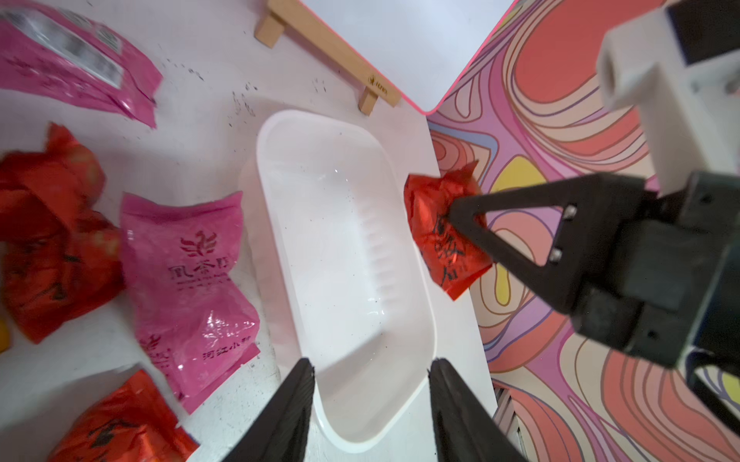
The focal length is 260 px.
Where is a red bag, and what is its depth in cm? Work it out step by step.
Location: (456, 260)
Edge pixels: (440, 178), (458, 296)
Apparent size = sqrt((458 - 440)**2 + (296 - 178)**2) = 119 px
Physical size ~ 8.2 cm
Depth = focal length * physical size / apparent size = 260 * 8.2 / 119 = 17.9 cm
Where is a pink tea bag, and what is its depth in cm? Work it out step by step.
Location: (196, 316)
Edge pixels: (178, 207), (205, 399)
Apparent size = sqrt((205 - 178)**2 + (399 - 207)**2) = 194 px
Physical size ~ 11.4 cm
Depth = focal length * physical size / apparent size = 260 * 11.4 / 194 = 15.3 cm
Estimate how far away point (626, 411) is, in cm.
43.1
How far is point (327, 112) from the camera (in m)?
0.333
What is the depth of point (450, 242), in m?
0.181
